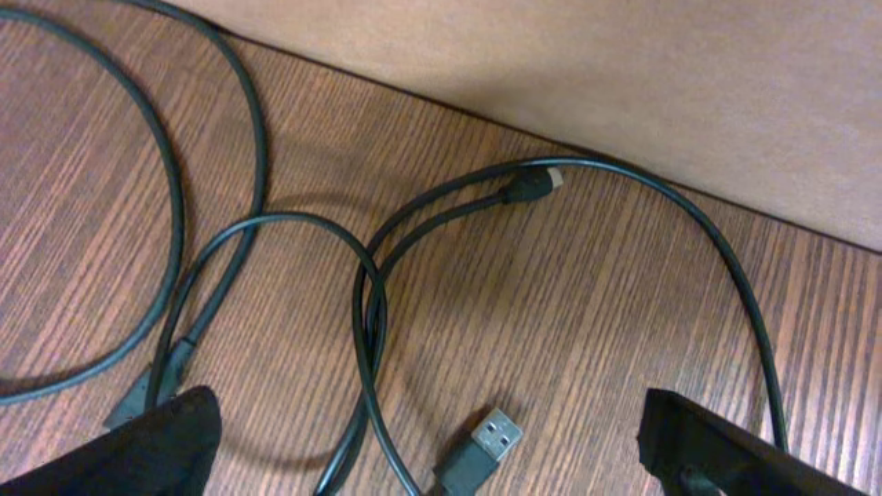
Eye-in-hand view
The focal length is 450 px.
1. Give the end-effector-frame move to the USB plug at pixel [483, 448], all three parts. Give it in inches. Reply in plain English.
That's 0.6in right, 1.9in down and 1.3in forward.
